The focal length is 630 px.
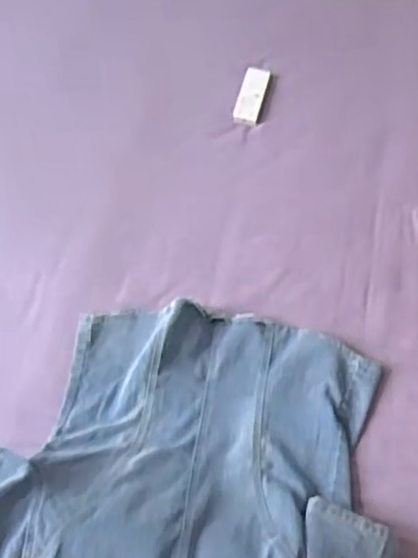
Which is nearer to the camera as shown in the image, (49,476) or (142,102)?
(49,476)

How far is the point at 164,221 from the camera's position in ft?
3.64

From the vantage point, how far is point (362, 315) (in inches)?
38.64

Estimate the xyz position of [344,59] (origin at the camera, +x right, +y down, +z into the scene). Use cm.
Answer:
(27.4, -43.9, 129.6)

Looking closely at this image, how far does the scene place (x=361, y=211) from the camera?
3.624ft

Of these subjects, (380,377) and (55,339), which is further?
(55,339)

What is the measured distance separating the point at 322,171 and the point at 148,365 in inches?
19.67

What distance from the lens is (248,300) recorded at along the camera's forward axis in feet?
3.27

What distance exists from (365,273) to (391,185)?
22.4 cm

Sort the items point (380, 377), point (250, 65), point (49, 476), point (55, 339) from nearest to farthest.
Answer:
point (49, 476), point (380, 377), point (55, 339), point (250, 65)

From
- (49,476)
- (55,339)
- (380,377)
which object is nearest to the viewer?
(49,476)

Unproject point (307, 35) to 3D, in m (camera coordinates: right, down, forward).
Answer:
(0.201, -0.489, 1.311)

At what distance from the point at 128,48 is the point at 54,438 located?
2.380 feet

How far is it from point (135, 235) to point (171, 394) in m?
0.32

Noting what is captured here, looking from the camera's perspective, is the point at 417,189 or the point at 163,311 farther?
the point at 417,189

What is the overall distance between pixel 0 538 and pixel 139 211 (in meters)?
0.59

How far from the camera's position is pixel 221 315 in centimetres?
97.8

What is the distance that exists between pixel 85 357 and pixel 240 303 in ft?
0.82

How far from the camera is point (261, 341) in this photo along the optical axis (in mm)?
952

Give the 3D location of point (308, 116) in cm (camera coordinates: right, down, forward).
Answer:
(19.5, -31.3, 123.9)

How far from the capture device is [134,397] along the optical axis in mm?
907

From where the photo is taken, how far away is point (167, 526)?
732 mm

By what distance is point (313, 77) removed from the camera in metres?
1.27
